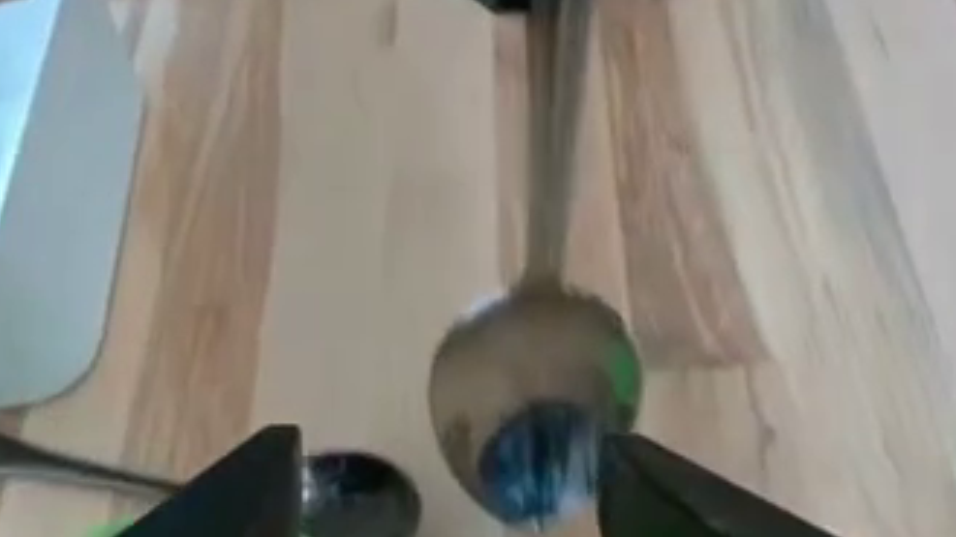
Question: How far forward is the metal spoon located at 536,372, measured from the fingertips along where the gripper points (mm)? A rough figure will do.
Answer: 40 mm

Question: How far do I need to slide sideways to line up with the metal spoon located at 536,372 (mm)? A rough figure will do.
Answer: Right by 16 mm

